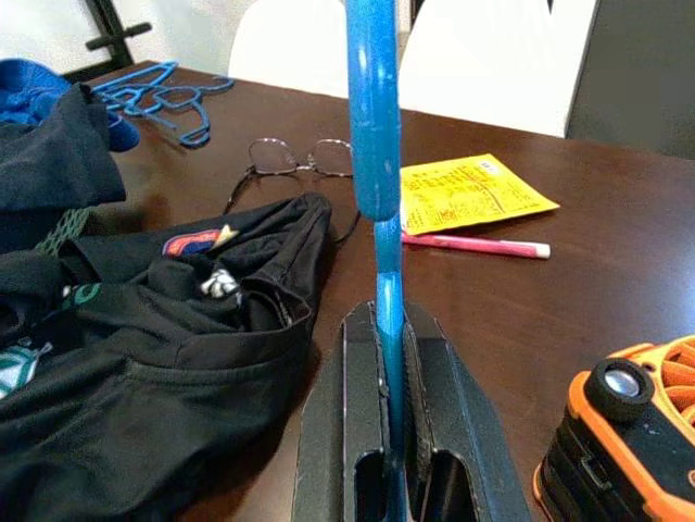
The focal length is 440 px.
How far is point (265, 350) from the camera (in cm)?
23.0
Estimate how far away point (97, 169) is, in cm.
32.6
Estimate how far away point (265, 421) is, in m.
0.22
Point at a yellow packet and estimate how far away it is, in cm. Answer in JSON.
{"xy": [467, 190], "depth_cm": 40.2}
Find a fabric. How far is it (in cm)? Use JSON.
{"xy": [163, 374], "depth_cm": 20.7}
